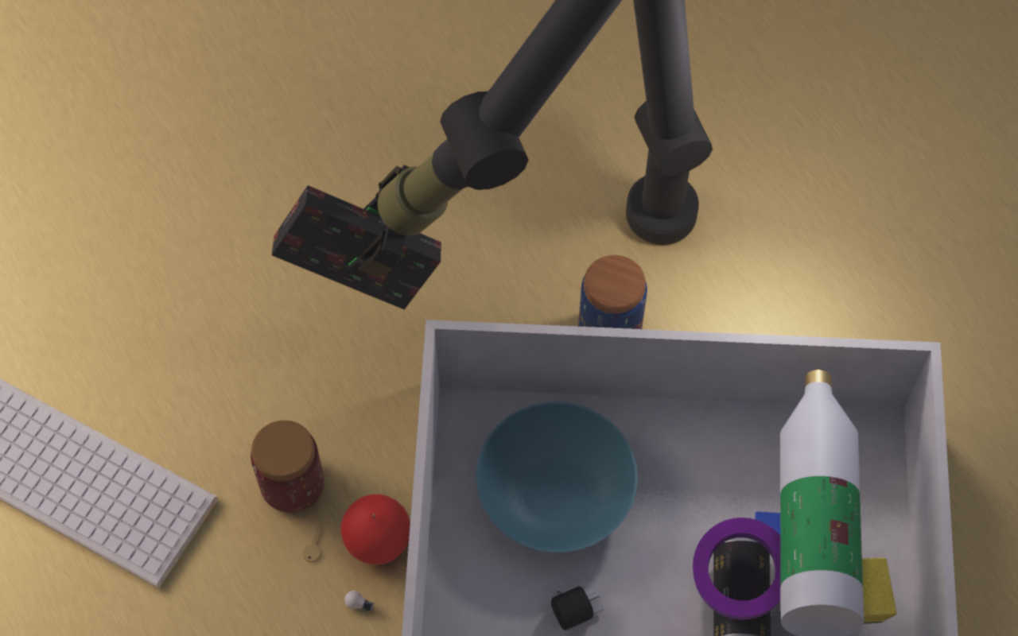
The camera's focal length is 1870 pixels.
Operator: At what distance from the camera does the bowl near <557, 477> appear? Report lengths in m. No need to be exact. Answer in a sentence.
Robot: Looking through the camera, the bowl near <557, 477> is about 2.3 metres away.
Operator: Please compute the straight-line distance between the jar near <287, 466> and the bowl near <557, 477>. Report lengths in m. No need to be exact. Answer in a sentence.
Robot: The estimated distance from the bowl near <557, 477> to the jar near <287, 466> is 0.3 metres.
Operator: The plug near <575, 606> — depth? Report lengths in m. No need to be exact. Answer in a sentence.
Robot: In this image, the depth of the plug near <575, 606> is roughly 2.2 metres.
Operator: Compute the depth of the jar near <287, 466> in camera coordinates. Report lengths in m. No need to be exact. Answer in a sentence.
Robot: The range from the camera to the jar near <287, 466> is 2.2 metres.
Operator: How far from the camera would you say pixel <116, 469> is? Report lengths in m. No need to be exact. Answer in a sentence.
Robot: From where the picture was taken, pixel <116, 469> is about 2.3 metres away.
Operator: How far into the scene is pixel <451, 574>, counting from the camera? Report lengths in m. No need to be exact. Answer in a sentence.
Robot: The picture puts pixel <451, 574> at a depth of 2.2 metres.
